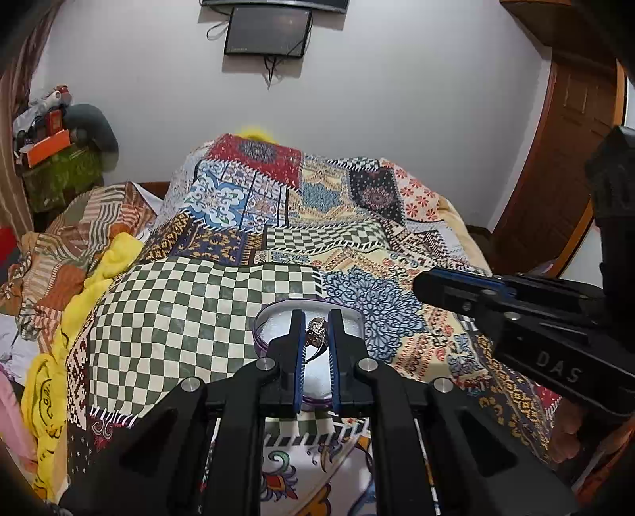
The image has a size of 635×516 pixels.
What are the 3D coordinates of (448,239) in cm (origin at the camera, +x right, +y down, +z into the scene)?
(33.2, -4.1, 55.7)

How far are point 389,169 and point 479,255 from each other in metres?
0.369

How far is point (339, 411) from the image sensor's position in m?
0.068

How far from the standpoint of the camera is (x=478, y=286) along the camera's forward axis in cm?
10.1

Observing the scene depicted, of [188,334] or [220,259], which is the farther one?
[220,259]

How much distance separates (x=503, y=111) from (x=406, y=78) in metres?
0.887

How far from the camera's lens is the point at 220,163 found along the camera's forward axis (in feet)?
1.532

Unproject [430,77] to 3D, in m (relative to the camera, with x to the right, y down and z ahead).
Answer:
(0.674, -1.069, 1.056)

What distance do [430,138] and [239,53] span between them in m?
1.239

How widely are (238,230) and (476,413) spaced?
38.3 centimetres

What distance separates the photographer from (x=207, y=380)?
171 millimetres

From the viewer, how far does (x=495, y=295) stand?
0.294 feet

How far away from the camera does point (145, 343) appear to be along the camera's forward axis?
168 mm

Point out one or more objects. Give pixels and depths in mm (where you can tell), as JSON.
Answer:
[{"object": "silver ring", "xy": [316, 328]}, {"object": "heart-shaped box", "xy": [266, 317], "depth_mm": 212}, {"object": "patchwork quilt", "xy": [190, 317], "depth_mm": 202}]

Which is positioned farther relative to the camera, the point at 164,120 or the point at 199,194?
the point at 164,120

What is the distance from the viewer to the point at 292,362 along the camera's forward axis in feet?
0.269

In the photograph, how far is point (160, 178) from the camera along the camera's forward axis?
1.225m

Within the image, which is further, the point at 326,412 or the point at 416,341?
the point at 416,341
